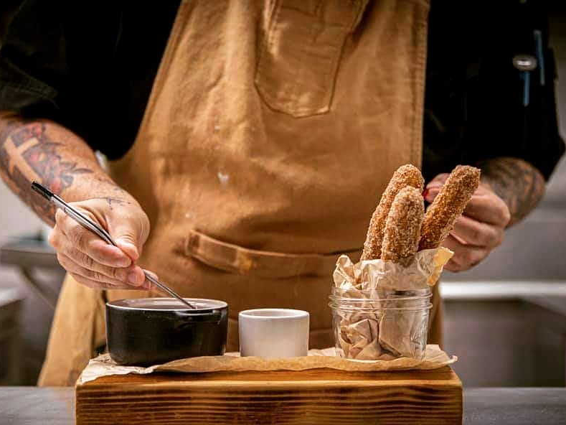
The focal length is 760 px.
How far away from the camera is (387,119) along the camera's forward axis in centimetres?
130

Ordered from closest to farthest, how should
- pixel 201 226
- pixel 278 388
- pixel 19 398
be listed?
pixel 278 388 → pixel 19 398 → pixel 201 226

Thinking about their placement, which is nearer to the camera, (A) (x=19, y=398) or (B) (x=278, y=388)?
(B) (x=278, y=388)

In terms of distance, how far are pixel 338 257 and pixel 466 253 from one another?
0.70ft

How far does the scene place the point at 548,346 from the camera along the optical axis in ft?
8.70

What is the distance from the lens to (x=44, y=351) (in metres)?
3.03

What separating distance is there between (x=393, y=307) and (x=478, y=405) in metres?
0.25

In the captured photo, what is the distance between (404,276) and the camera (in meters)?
0.89

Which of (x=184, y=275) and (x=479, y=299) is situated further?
(x=479, y=299)

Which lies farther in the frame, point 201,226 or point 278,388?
point 201,226

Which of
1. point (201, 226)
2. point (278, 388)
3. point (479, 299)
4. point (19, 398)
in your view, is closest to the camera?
point (278, 388)

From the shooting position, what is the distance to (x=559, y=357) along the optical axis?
2598 mm

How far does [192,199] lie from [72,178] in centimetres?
20

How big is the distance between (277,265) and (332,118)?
262 millimetres

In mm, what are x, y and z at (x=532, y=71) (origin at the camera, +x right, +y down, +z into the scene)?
(448, -253, 1372)

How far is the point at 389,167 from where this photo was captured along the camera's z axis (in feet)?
4.25

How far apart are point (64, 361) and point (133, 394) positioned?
63 centimetres

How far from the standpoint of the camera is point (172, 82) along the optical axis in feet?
4.22

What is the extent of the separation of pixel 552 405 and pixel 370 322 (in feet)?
1.09

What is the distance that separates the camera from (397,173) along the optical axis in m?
0.95

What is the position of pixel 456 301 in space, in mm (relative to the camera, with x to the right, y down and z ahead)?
(634, 326, 2787)

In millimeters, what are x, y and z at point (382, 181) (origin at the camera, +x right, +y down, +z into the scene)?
(168, -53, 1286)

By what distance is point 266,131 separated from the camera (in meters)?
1.26
